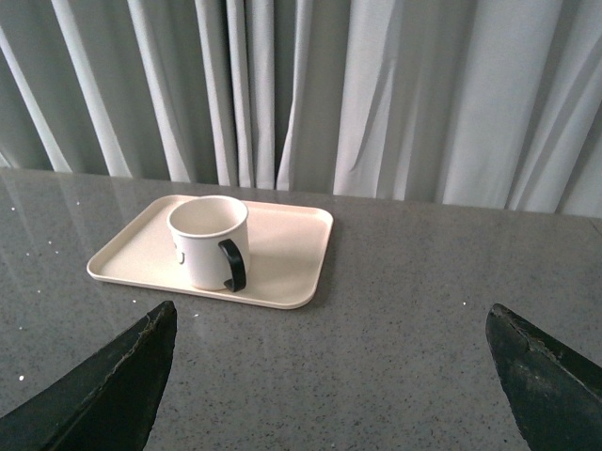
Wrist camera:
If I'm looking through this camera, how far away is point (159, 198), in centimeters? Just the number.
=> 63.8
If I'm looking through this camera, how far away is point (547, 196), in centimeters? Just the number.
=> 58.9
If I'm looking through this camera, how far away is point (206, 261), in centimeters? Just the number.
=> 41.6
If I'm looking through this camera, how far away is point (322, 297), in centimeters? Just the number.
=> 44.8
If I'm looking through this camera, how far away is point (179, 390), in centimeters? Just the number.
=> 34.4
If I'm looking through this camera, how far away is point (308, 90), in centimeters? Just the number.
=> 58.4
